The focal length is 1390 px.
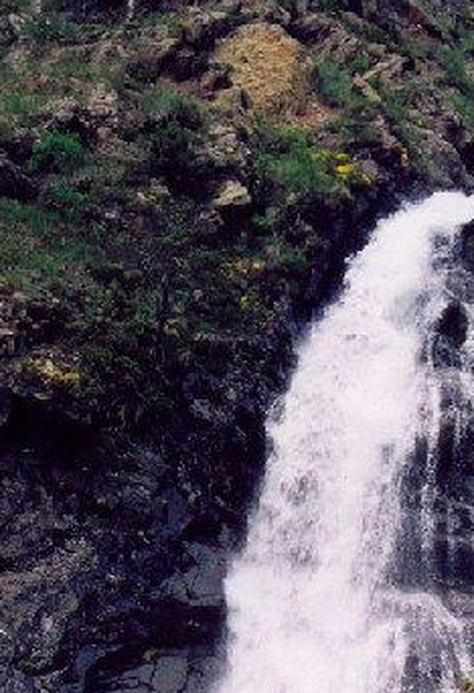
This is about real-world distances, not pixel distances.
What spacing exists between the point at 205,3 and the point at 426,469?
2028cm

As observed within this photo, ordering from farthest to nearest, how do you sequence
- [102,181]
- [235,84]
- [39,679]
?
1. [235,84]
2. [102,181]
3. [39,679]

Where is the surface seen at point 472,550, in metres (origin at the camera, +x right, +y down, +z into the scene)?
(5.29, 4.56, 30.66)

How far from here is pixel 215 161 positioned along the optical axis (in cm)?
3858

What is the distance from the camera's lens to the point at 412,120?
48898mm

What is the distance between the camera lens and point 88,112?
3828cm

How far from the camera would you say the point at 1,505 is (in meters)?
29.3

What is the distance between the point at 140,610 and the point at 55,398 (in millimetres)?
4967

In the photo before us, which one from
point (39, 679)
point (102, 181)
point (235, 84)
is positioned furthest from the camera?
point (235, 84)

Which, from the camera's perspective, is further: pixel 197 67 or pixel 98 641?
pixel 197 67

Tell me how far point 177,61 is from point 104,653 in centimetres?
2034

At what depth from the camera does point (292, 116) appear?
43.7m

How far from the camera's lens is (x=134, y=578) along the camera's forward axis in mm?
29704

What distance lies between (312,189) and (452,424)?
992 cm

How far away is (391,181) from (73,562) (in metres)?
19.7

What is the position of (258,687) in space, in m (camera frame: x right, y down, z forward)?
(0.42, 7.09, 28.42)

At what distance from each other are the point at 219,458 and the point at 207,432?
0.70 metres

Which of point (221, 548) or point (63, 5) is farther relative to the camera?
point (63, 5)

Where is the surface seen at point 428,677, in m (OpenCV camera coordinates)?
(3.86, 6.71, 27.51)

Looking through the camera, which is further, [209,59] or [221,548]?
[209,59]

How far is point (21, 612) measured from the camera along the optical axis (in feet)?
91.0

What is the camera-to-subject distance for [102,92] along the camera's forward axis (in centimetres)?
3933

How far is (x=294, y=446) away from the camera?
33544 millimetres
